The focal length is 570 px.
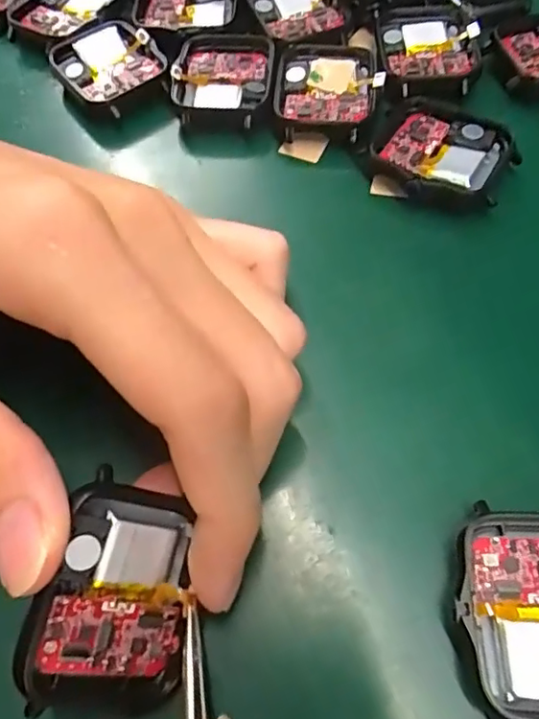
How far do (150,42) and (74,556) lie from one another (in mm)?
196

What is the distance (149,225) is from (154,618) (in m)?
0.088

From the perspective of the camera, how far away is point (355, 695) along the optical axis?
0.434 feet

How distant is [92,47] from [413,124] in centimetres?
13.0

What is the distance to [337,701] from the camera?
0.132 meters

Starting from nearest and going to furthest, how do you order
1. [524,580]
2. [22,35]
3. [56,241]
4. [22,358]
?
[56,241], [524,580], [22,358], [22,35]

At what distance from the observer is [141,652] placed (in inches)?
4.94

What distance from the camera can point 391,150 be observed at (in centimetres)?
19.4

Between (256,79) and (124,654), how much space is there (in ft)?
0.644

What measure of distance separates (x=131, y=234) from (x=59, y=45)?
152 millimetres

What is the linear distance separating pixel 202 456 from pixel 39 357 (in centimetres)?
6.6

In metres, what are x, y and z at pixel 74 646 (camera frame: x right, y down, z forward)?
(-0.040, 0.059, 0.117)

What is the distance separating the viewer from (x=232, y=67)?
0.220m

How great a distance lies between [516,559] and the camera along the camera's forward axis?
0.133 metres

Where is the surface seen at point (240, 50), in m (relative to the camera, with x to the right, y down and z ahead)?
(-0.011, -0.121, 0.223)

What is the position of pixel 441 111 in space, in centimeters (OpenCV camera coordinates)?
(6.1, -8.8, 20.2)

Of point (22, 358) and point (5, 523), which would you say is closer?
point (5, 523)

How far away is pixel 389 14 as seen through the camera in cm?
22.5

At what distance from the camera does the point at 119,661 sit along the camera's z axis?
0.122 m

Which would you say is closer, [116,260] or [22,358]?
[116,260]

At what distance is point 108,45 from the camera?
227mm

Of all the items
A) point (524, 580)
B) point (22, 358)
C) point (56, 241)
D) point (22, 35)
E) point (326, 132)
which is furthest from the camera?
point (22, 35)

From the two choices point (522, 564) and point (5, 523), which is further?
point (522, 564)
